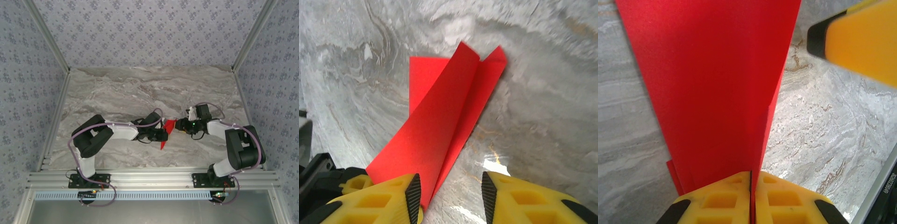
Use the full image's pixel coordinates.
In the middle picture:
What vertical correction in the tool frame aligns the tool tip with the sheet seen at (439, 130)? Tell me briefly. Approximately 15 mm up.
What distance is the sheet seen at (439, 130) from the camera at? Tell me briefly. 110 mm from the camera.
